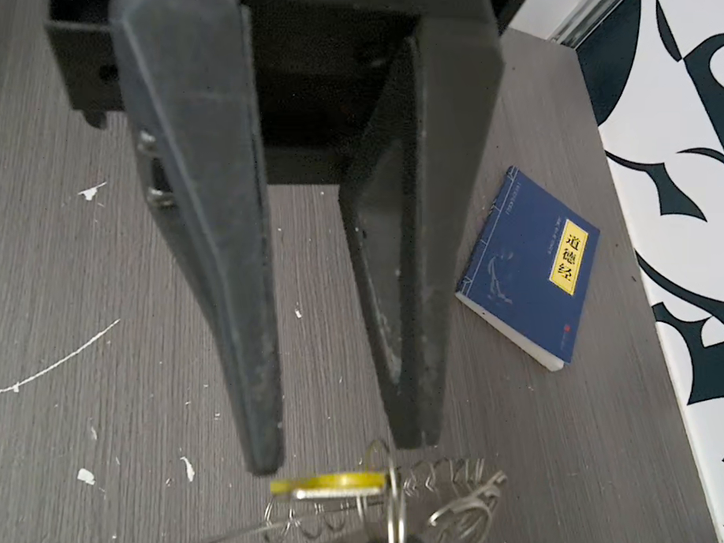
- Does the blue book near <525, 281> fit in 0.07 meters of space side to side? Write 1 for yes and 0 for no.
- 0
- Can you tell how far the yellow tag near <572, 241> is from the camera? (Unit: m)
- About 0.602 meters.
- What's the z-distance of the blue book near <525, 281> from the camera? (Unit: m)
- About 0.548 meters.
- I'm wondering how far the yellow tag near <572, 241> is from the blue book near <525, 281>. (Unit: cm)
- About 9.5 centimeters.
